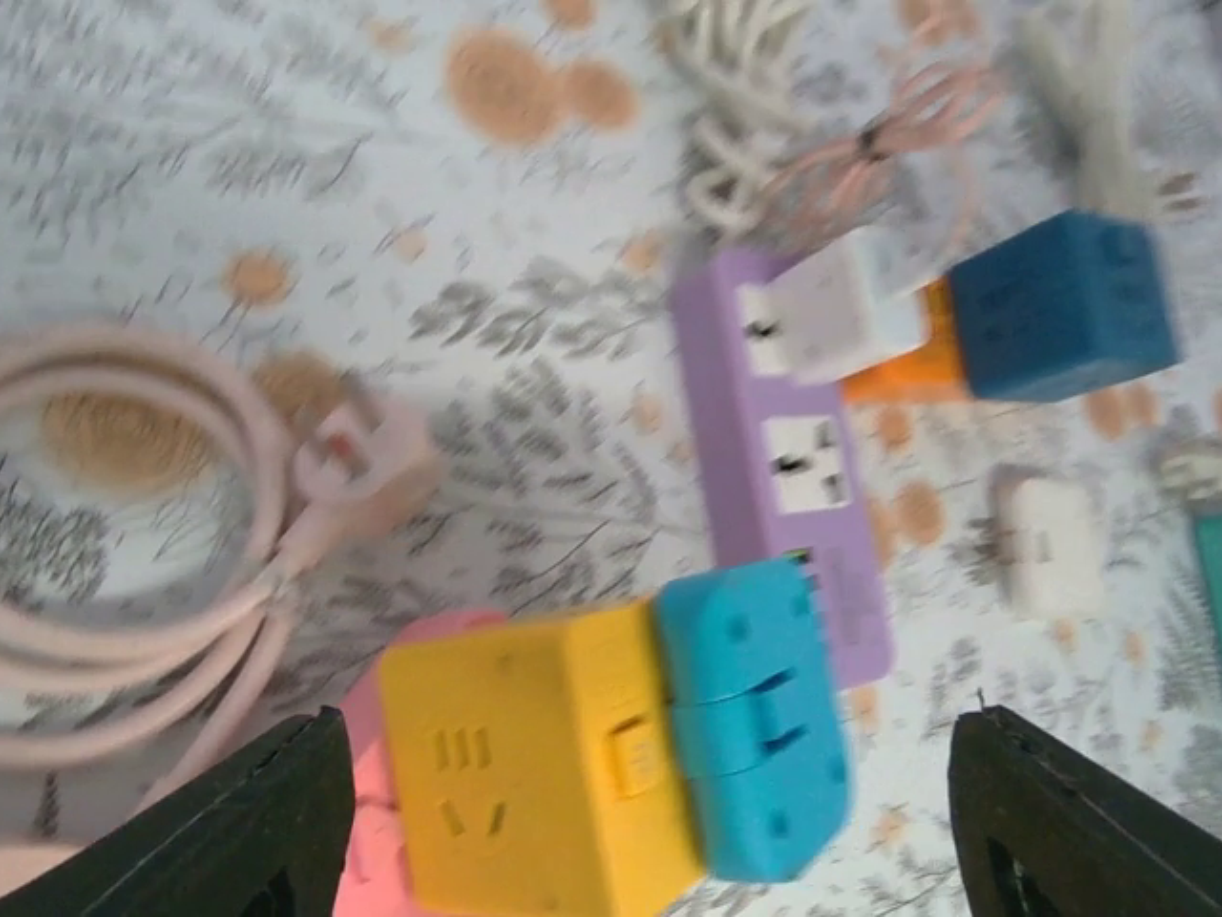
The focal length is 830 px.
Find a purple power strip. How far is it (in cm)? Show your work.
Location: (783, 501)
Endpoints: (703, 486), (852, 454)
Size in the image = √((852 - 703)² + (486 - 454)²) = 152 px
Physical size ≈ 5.6 cm
Distance = focal length · physical size / size in the image = 830 · 5.6 / 152 = 30.6 cm
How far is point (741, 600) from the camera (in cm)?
17.5
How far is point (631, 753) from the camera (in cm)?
15.9
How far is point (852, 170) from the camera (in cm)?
28.8
